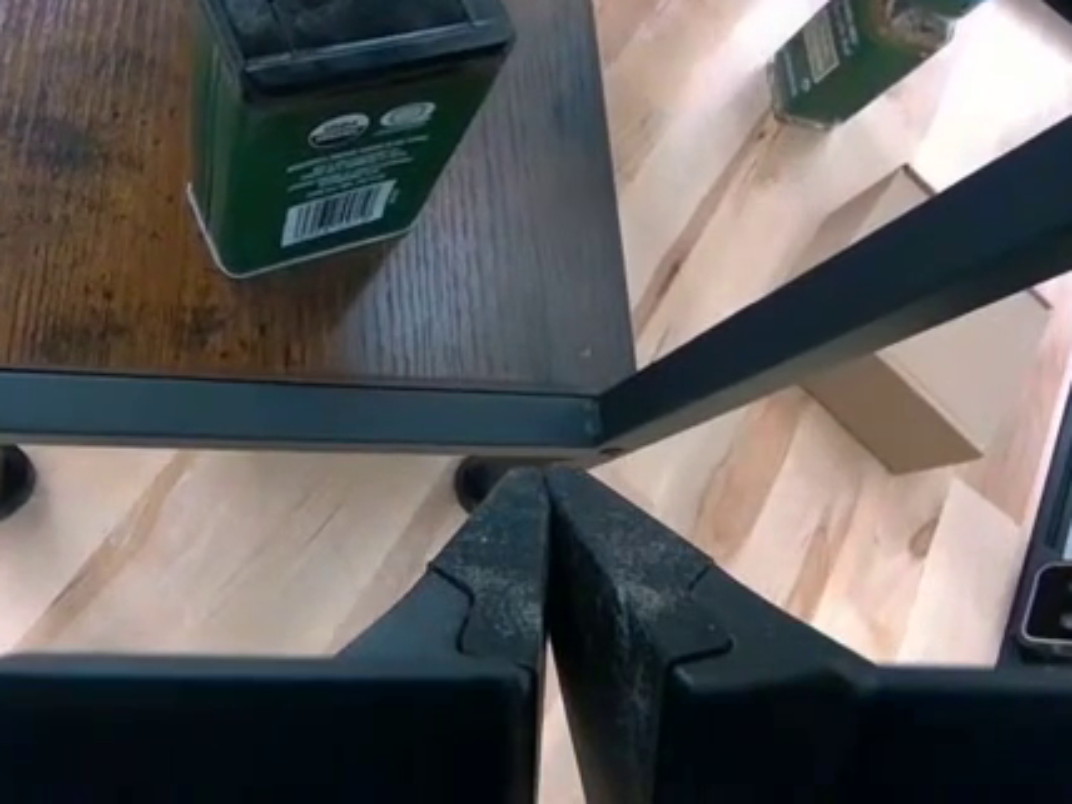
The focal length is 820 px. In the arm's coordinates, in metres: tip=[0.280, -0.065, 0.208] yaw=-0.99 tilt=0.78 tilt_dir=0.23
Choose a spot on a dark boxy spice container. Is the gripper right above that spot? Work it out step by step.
Dark boxy spice container: at (356, 36)
Where the gripper would land: (303, 611)
Gap right in the image ~ -0.023 m, after correcting for the viewing angle (in raw pixels, the point is right of the landing spot)
Gap up in the image ~ 0.092 m
Image right, in the arm's axes = (cos(yaw), sin(yaw)) = (cos(-0.99), sin(-0.99)) = (0.549, -0.836)
Image up, in the arm's axes = (-sin(yaw), cos(yaw)) = (0.836, 0.549)
Move = gap right * image right + gap up * image up = -0.023 * (0.549, -0.836) + 0.092 * (0.836, 0.549) = (0.064, 0.070) m
Target = tip + move = (0.280, -0.065) + (0.064, 0.070) = (0.344, 0.005) m
Distance to move = sqrt(0.064**2 + 0.070**2) = 0.095 m
Lined up (within 0.02 m)? 0.095 >= 0.02, so no
